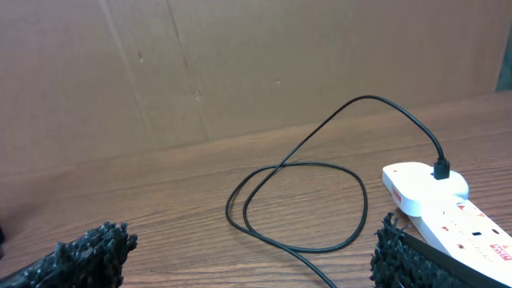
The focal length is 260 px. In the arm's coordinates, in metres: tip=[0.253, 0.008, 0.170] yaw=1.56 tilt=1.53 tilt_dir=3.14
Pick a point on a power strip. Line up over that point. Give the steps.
Power strip: pixel (459, 231)
Spot straight below the gripper: below the image
Offset right in the image ≈ 0.176 m
Offset up in the image ≈ 0.121 m
Image right, in the arm's axes = (cos(yaw), sin(yaw)) = (cos(1.56), sin(1.56)) = (0.011, 1.000)
Image up, in the arm's axes = (-sin(yaw), cos(yaw)) = (-1.000, 0.011)
Move = offset right × image right + offset up × image up = 0.176 × (0.011, 1.000) + 0.121 × (-1.000, 0.011) = (-0.119, 0.177) m
Goal = tip + move = (0.253, 0.008) + (-0.119, 0.177) = (0.134, 0.185) m
Distance to move = √((-0.119)² + 0.177²) = 0.213 m
Lined up before the move (within 0.02 m)? 0.213 ≥ 0.02, so no
